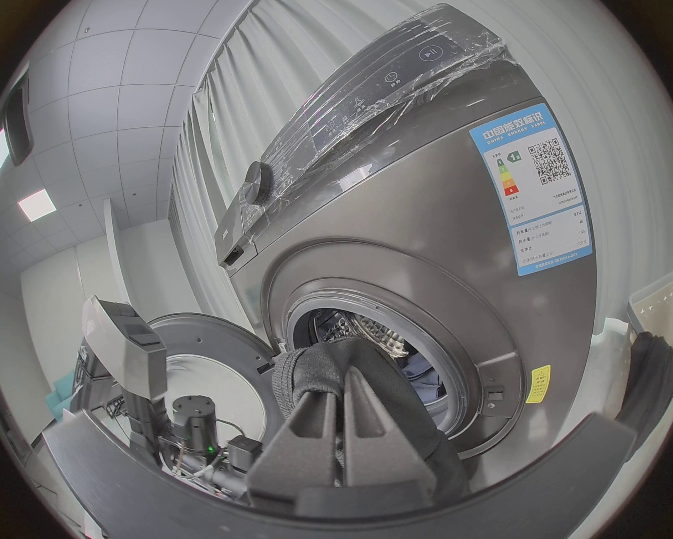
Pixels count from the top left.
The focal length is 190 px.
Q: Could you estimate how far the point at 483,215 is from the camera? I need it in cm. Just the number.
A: 10.4
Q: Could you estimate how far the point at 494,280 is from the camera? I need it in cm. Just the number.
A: 11.3
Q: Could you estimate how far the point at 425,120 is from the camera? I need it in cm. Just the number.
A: 10.2
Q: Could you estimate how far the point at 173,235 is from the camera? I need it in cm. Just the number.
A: 287.6
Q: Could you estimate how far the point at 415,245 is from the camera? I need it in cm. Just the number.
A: 14.4
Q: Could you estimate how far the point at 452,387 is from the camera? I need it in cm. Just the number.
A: 16.4
